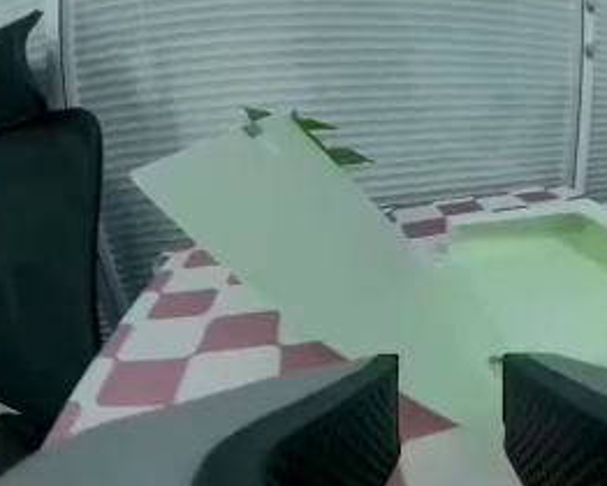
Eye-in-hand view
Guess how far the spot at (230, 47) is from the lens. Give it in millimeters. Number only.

610

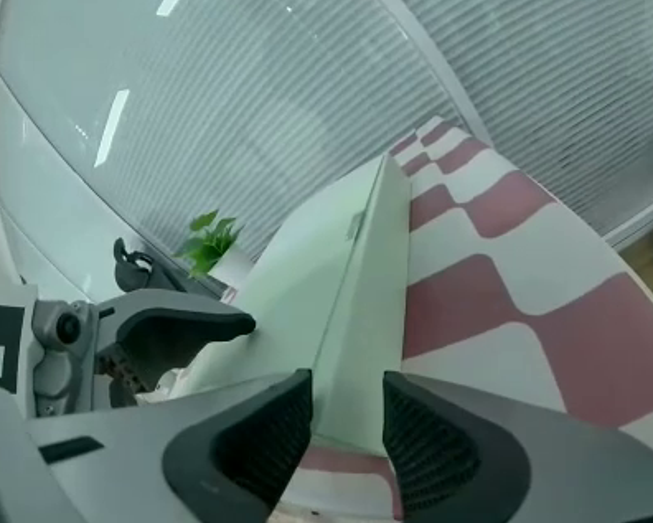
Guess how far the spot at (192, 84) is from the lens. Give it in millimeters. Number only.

529

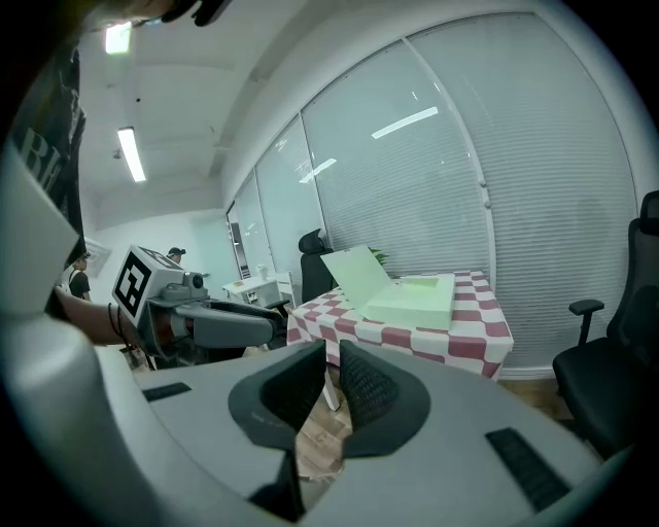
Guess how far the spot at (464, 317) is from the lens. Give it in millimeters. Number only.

349

